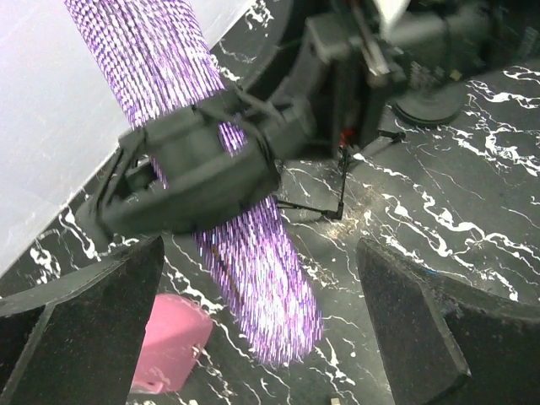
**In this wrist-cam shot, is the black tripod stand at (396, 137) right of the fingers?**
Yes

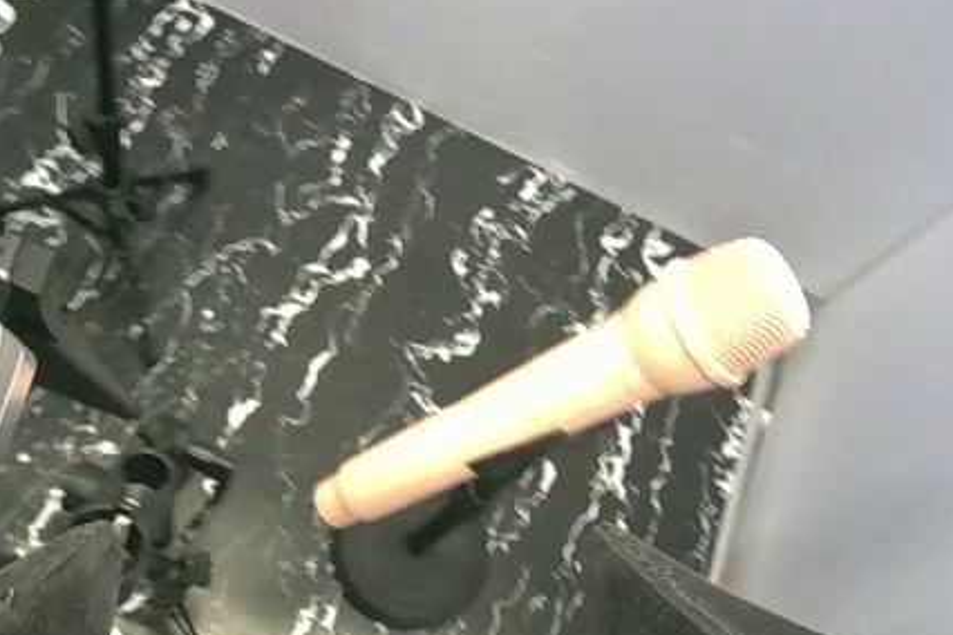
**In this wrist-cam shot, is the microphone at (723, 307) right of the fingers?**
Yes

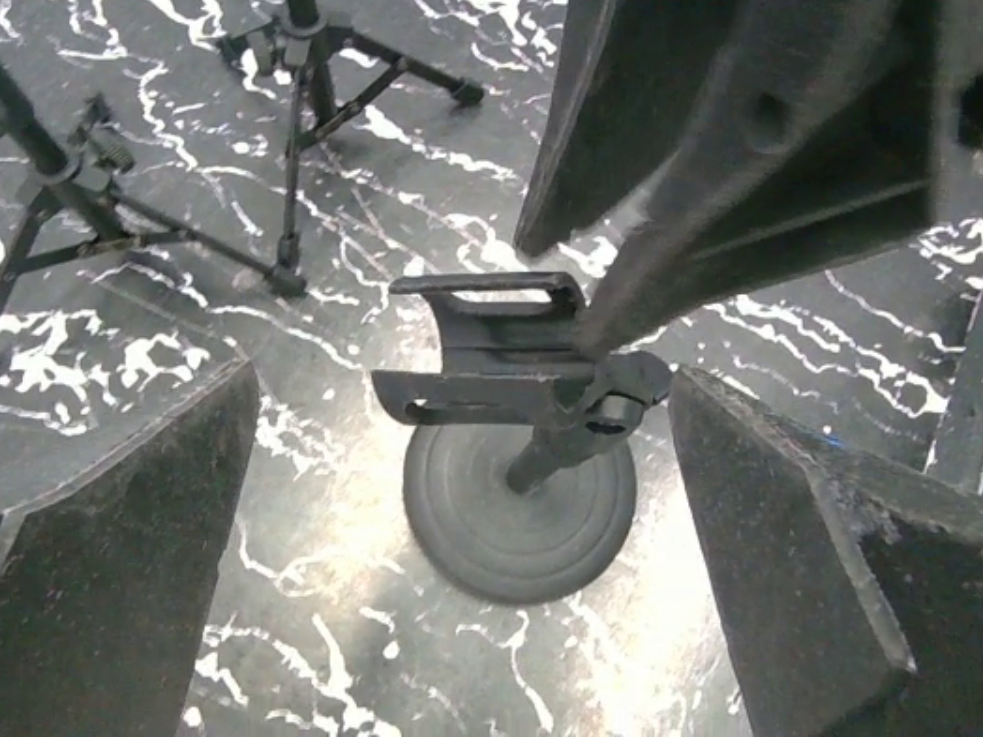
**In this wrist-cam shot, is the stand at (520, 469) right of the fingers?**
Yes

